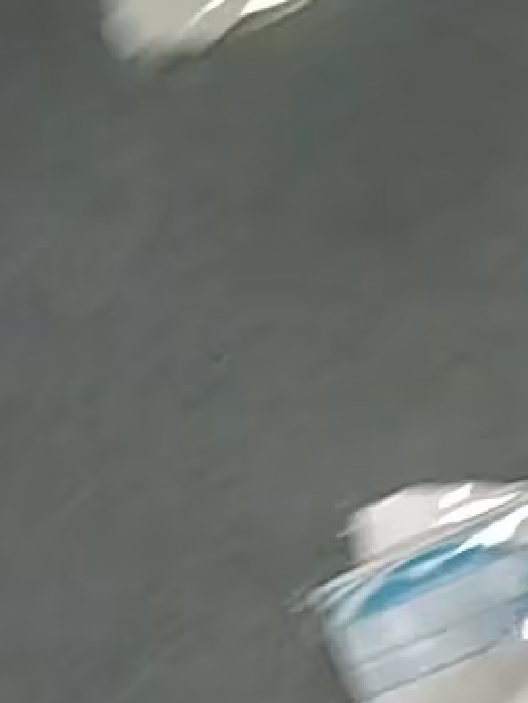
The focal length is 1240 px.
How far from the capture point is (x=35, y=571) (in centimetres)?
94.6

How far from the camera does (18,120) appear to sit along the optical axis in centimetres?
91.8

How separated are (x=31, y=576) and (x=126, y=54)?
15.49 inches

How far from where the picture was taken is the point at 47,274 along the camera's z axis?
36.57 inches

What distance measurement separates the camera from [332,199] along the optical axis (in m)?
0.909

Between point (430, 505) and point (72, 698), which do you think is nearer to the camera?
point (430, 505)

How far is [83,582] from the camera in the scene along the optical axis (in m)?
0.949

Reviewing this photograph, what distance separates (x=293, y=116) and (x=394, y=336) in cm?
17.6

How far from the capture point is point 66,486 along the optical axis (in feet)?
3.098

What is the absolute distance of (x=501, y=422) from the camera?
896mm

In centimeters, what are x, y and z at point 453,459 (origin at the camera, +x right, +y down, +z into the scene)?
(13.8, 7.9, 90.0)

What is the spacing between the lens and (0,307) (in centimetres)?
93.1

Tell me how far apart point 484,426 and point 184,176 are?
0.286 meters

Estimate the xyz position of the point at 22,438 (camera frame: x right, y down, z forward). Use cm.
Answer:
(-18.1, 6.5, 94.1)

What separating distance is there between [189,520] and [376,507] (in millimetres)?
153

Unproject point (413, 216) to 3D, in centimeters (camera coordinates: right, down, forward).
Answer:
(11.0, -9.9, 90.5)

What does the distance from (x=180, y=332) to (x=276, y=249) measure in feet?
0.314

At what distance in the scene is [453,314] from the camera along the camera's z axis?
90.5cm
